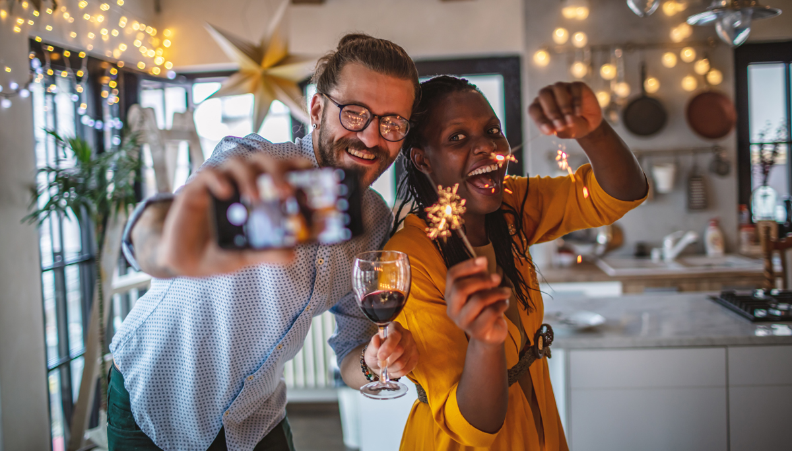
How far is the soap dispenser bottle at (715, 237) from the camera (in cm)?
354.3
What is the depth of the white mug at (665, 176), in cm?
357.4
